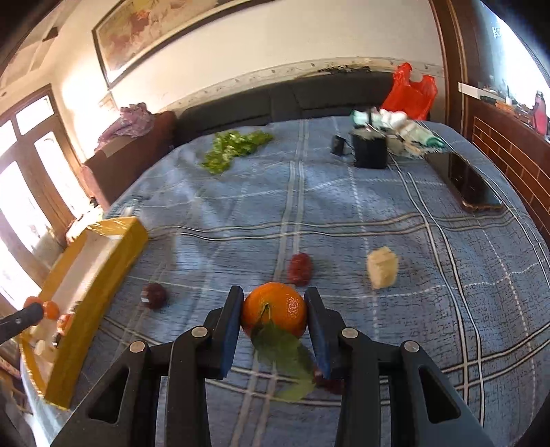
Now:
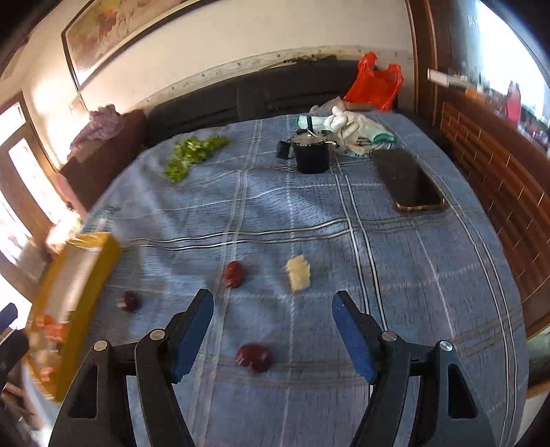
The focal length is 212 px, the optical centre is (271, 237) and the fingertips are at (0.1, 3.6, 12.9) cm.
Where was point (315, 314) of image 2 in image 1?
[404, 316]
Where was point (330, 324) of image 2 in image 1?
[423, 326]
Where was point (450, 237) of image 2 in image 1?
[512, 238]
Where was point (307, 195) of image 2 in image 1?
[374, 188]
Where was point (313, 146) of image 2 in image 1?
[376, 140]
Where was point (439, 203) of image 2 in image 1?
[498, 204]
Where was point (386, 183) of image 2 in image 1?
[447, 184]
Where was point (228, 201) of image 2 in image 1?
[282, 191]
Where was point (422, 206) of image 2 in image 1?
[485, 206]
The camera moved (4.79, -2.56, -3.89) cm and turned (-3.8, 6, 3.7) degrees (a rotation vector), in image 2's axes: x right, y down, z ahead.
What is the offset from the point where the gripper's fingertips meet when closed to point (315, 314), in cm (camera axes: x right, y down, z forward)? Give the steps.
Same point in image 1: (404, 316)
Lens distortion: too large to triangulate
Estimated depth ~ 18.3 cm
Right of the camera ~ 4.1 cm
Down from the camera ~ 7.1 cm
Offset = (right, down, depth) - fingertips = (4.1, 7.1, 18.3) - (0.1, 3.6, 12.9) = (4.0, 3.5, 5.4) cm
Is that point where the fingertips would close? no
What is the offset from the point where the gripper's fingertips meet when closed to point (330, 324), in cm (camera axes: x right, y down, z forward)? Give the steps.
Same point in image 1: (423, 326)
Lens distortion: too large to triangulate
Estimated depth ~ 17.3 cm
Right of the camera ~ 5.2 cm
Down from the camera ~ 7.8 cm
Offset = (right, down, depth) - fingertips = (5.2, 7.8, 17.3) - (0.1, 3.6, 12.9) = (5.1, 4.2, 4.4) cm
Is that point where the fingertips would close? no
